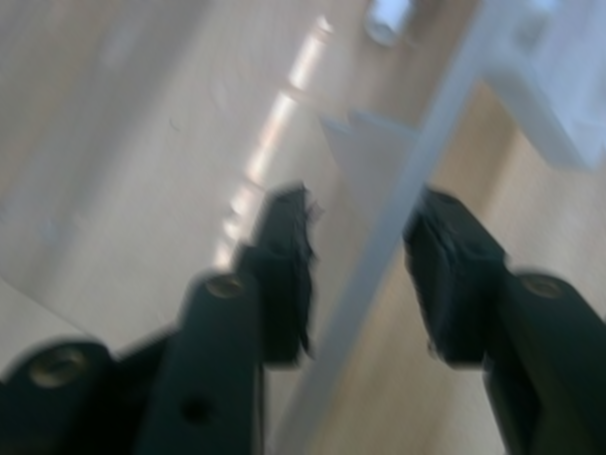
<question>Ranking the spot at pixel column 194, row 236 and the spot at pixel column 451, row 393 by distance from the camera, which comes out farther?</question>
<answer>spot at pixel column 194, row 236</answer>
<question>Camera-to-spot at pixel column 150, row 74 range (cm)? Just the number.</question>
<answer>20.1</answer>
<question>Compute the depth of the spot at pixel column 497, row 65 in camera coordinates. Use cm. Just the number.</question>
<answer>8.1</answer>
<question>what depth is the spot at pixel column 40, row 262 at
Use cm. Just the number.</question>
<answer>19.2</answer>
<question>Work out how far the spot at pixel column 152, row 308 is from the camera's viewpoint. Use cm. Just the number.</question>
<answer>17.7</answer>
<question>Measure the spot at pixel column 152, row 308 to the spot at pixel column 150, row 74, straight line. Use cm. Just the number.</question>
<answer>11.0</answer>
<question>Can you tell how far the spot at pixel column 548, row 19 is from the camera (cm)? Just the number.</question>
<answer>7.3</answer>
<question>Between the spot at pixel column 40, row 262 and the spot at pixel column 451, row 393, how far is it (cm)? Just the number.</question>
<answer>18.3</answer>
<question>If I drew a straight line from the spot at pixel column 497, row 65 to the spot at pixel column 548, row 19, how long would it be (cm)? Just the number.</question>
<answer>1.1</answer>
